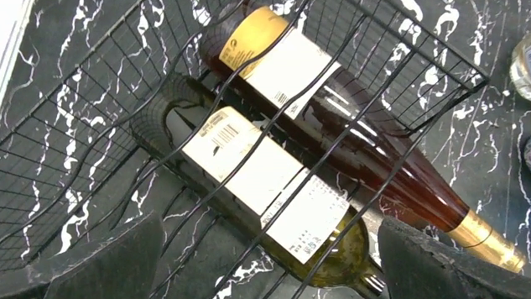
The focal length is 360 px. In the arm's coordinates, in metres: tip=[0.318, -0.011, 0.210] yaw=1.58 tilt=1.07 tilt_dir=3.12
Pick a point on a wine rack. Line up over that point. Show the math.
Wine rack: at (50, 164)
Where the gripper would land: (262, 230)
Offset right in the image: about -0.202 m
Offset up in the image: about 0.065 m
Image right, in the arm's axes = (cos(yaw), sin(yaw)) = (cos(1.58), sin(1.58)) = (-0.009, 1.000)
Image up, in the arm's axes = (-sin(yaw), cos(yaw)) = (-1.000, -0.009)
Move = offset right * image right + offset up * image up = -0.202 * (-0.009, 1.000) + 0.065 * (-1.000, -0.009) = (-0.063, -0.203) m
New position = tip + move = (0.318, -0.011) + (-0.063, -0.203) = (0.255, -0.214) m
Length of the move = sqrt((-0.063)^2 + (-0.203)^2) = 0.213 m
Lined up to begin with (within 0.02 m)? 0.213 >= 0.02, so no
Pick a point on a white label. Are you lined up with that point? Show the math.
White label: at (268, 185)
Where the gripper would land: (262, 230)
Offset right in the image: about 0.004 m
Offset up in the image: about 0.032 m
Image right, in the arm's axes = (cos(yaw), sin(yaw)) = (cos(1.58), sin(1.58)) = (-0.009, 1.000)
Image up, in the arm's axes = (-sin(yaw), cos(yaw)) = (-1.000, -0.009)
Move = offset right * image right + offset up * image up = 0.004 * (-0.009, 1.000) + 0.032 * (-1.000, -0.009) = (-0.032, 0.004) m
New position = tip + move = (0.318, -0.011) + (-0.032, 0.004) = (0.286, -0.007) m
Length of the move = sqrt((-0.032)^2 + 0.004^2) = 0.032 m
Lined up (within 0.02 m)? 0.032 >= 0.02, so no
